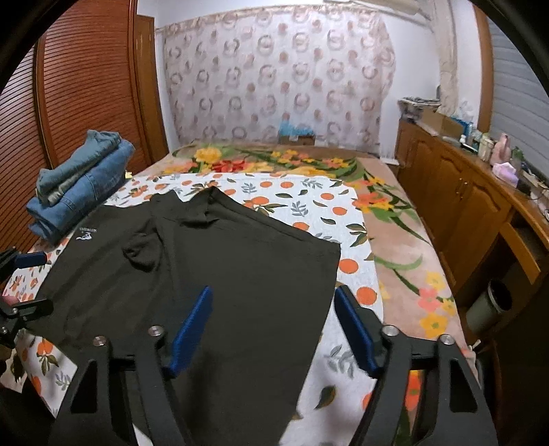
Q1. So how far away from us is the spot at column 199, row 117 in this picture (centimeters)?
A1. 188.8 centimetres

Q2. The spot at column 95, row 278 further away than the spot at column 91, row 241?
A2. no

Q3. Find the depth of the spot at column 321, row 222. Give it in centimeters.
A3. 26.8 centimetres

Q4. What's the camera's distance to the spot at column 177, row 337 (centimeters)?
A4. 6.7 centimetres

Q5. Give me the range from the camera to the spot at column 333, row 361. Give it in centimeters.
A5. 13.8 centimetres

